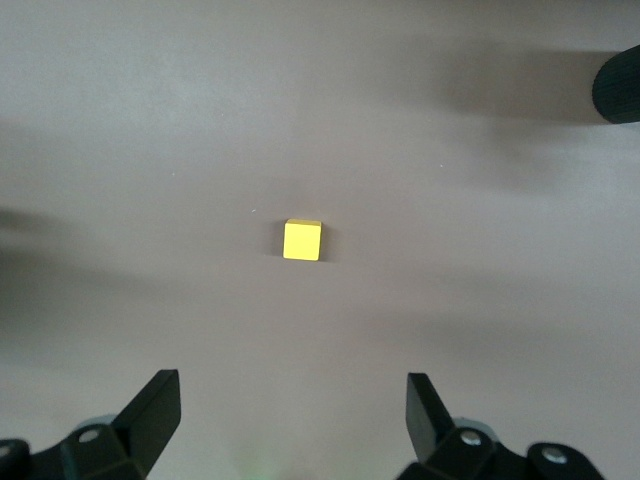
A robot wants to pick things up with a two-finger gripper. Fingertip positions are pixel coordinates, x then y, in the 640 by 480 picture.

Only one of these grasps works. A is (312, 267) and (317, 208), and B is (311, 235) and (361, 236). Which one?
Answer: A

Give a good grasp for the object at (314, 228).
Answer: [[280, 235], [327, 239]]

